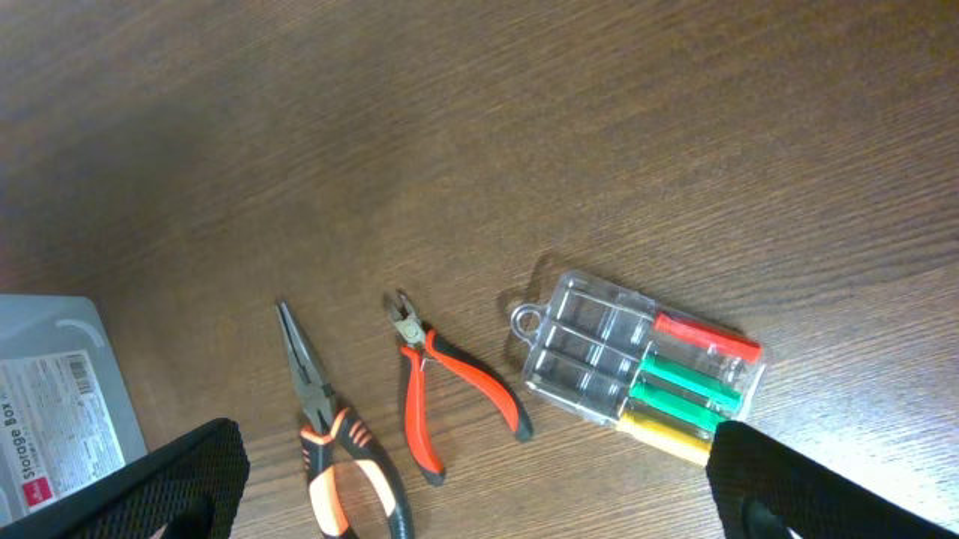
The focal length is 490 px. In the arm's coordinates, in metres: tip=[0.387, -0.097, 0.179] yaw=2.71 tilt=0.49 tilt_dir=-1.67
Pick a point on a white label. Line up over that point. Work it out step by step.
White label: pixel (62, 443)
Spot straight below the gripper: (531, 341)
Offset right in the picture: about -0.256 m
Offset up in the picture: about -0.058 m
Picture right, in the arm's axes = (cos(yaw), sin(yaw)) = (cos(2.71), sin(2.71)) = (-0.908, 0.418)
Picture up, in the arm's axes = (-sin(yaw), cos(yaw)) = (-0.418, -0.908)
Move = offset right * picture right + offset up * picture up = -0.256 * (-0.908, 0.418) + (-0.058) * (-0.418, -0.908) = (0.257, -0.054) m
Target = tip + move = (0.387, -0.097) + (0.257, -0.054) = (0.644, -0.151) m
Distance to move = sqrt(0.257^2 + (-0.054)^2) = 0.263 m
Lined up before the move (within 0.02 m)? 0.263 >= 0.02, so no
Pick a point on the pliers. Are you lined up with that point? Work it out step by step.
Pliers: pixel (334, 425)
Spot straight below the gripper: (531, 341)
Offset right in the picture: about -0.115 m
Offset up in the picture: about -0.052 m
Picture right, in the arm's axes = (cos(yaw), sin(yaw)) = (cos(2.71), sin(2.71)) = (-0.908, 0.418)
Picture up, in the arm's axes = (-sin(yaw), cos(yaw)) = (-0.418, -0.908)
Move = offset right * picture right + offset up * picture up = -0.115 * (-0.908, 0.418) + (-0.052) * (-0.418, -0.908) = (0.126, -0.001) m
Target = tip + move = (0.387, -0.097) + (0.126, -0.001) = (0.513, -0.098) m
Distance to move = sqrt(0.126^2 + (-0.001)^2) = 0.126 m
Lined up (within 0.02 m)? 0.126 >= 0.02, so no
